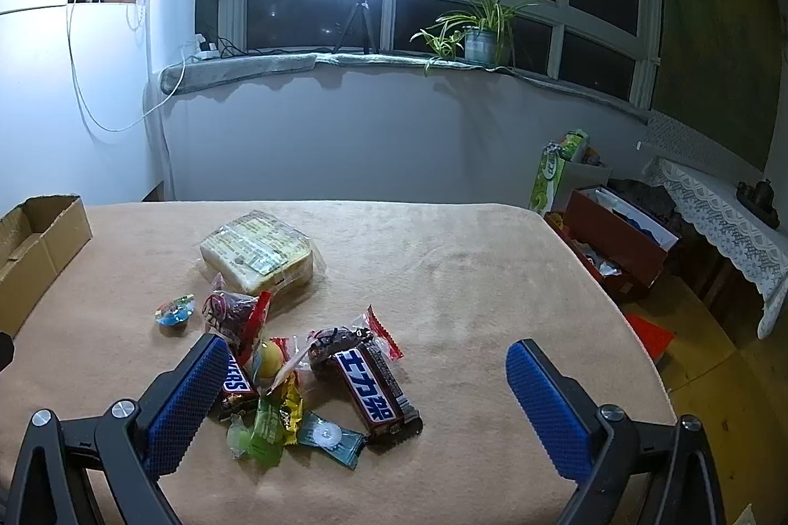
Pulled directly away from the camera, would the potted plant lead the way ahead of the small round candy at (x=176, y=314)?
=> Yes
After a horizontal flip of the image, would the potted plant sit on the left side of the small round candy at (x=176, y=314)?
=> Yes
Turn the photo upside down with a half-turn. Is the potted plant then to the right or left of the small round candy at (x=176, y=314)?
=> Left
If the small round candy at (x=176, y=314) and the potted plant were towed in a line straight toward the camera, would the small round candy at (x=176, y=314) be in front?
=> Yes
